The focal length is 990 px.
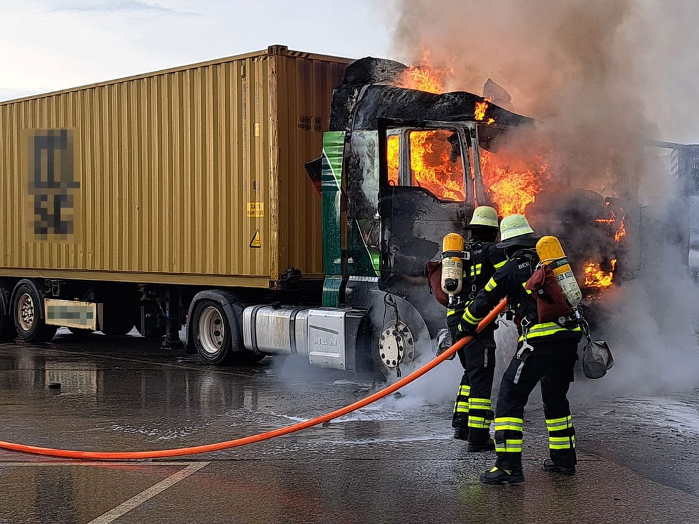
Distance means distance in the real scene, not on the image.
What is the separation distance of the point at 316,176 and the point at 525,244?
5.00 meters

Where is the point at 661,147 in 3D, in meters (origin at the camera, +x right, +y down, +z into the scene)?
(3.33, -1.23, 10.49)

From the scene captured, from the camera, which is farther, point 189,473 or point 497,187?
point 497,187

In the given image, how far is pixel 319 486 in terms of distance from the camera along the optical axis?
6.03 m

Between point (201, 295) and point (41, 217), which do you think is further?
point (41, 217)

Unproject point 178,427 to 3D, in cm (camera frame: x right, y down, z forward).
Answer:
(-141, 137, 815)

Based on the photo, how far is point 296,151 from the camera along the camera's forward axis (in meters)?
11.4

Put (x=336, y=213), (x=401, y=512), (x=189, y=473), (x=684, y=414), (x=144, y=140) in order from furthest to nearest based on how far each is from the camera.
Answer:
1. (x=144, y=140)
2. (x=336, y=213)
3. (x=684, y=414)
4. (x=189, y=473)
5. (x=401, y=512)

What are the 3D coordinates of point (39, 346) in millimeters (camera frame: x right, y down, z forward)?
(-4846, 1320, 15470)

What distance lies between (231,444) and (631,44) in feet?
19.7

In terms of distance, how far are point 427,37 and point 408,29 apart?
312mm

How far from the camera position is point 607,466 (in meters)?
6.42

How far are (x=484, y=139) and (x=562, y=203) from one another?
0.96 m

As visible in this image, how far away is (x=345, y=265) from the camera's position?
10.7 metres

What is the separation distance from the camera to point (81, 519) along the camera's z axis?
17.5 feet

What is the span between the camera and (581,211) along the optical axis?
906 cm

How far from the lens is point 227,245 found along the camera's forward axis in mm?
11898

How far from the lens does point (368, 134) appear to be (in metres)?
10.1

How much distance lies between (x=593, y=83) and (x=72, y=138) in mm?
7823

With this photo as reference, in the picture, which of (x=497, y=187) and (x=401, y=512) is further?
(x=497, y=187)

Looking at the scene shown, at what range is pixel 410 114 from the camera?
9.86 m

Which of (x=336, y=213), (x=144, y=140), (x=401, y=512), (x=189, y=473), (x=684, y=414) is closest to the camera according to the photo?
(x=401, y=512)

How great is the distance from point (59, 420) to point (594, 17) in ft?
21.2
